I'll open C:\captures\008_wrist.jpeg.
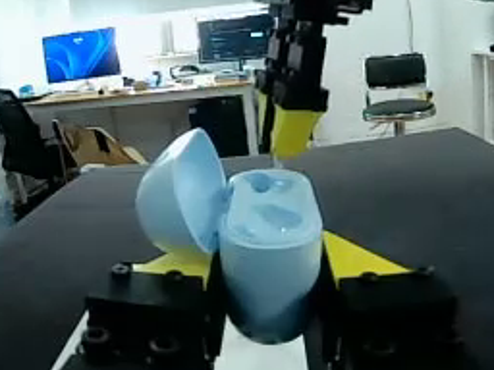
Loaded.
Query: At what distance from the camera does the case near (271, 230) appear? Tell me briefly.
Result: Roughly 0.104 m from the viewpoint.
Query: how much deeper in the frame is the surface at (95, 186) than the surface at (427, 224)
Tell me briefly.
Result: 0.238 m.
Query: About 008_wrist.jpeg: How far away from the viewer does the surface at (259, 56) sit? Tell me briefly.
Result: About 2.408 m.
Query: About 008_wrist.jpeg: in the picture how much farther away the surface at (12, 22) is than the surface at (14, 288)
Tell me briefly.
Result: Approximately 2.103 m.
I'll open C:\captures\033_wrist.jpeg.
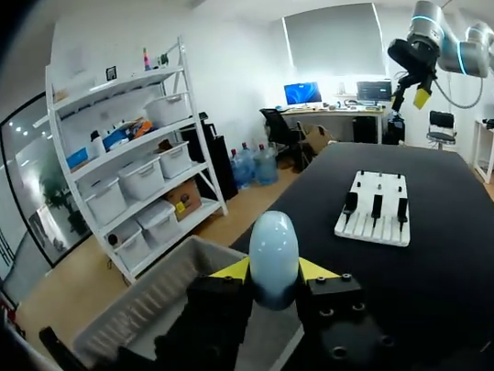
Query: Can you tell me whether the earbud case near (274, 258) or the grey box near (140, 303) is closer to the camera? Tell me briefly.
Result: Closer: the earbud case
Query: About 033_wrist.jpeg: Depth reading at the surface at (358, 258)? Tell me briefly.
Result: Roughly 0.278 m from the viewpoint.
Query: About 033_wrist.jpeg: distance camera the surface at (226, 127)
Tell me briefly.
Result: 2.406 m from the camera.
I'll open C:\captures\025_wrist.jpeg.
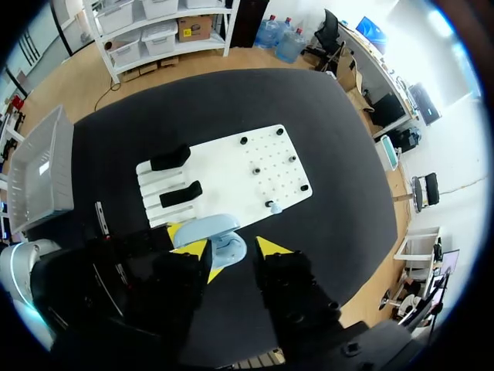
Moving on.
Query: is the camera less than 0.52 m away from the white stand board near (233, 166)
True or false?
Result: True
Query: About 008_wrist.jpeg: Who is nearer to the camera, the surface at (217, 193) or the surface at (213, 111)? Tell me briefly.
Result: I'd say the surface at (217, 193).
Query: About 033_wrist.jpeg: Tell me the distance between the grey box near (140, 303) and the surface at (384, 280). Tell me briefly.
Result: Just about 0.399 m.
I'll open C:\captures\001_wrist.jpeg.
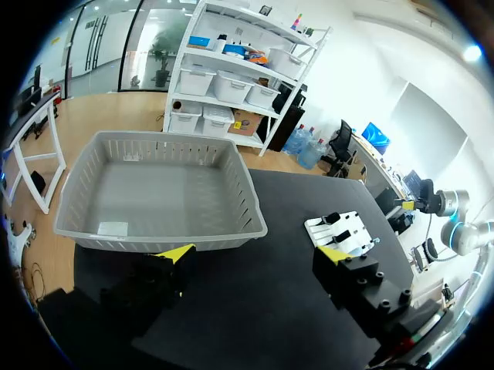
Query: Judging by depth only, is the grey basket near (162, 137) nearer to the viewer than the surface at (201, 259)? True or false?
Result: False
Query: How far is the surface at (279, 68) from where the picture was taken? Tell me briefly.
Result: 1.175 m or so.
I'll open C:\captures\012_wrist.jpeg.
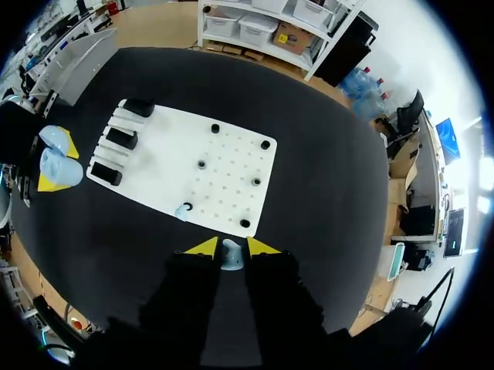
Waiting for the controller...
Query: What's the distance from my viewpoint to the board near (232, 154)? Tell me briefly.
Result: Looks like 0.238 m.
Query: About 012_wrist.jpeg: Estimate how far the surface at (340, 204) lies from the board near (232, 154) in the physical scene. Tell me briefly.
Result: That's roughly 0.218 m.
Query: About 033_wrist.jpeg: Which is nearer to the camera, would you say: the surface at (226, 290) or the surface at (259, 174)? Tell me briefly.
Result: The surface at (226, 290) is closest.
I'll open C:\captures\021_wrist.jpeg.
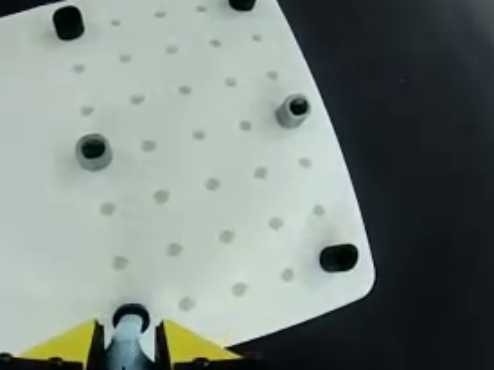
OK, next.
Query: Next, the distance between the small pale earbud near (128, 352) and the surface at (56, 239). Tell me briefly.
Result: Roughly 0.051 m in a straight line.
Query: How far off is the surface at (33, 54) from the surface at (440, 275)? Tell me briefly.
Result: Approximately 0.214 m.
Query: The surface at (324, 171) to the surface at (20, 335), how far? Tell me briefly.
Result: Looks like 0.133 m.
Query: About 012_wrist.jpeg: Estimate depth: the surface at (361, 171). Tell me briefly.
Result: It's 0.285 m away.
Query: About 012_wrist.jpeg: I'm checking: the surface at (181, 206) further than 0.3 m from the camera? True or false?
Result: False
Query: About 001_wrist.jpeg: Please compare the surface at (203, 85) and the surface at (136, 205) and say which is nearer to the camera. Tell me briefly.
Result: The surface at (136, 205).
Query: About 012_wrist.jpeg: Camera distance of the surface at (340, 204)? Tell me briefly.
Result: About 0.259 m.
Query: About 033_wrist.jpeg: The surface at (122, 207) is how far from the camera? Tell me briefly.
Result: Approximately 1.152 m.
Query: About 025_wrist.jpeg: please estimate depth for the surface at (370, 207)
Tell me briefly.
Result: Maybe 0.333 m.
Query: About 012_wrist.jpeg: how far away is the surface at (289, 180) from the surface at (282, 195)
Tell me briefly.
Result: Around 0.028 m.
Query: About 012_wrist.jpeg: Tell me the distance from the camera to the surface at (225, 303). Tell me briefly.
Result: Depth: 0.196 m.
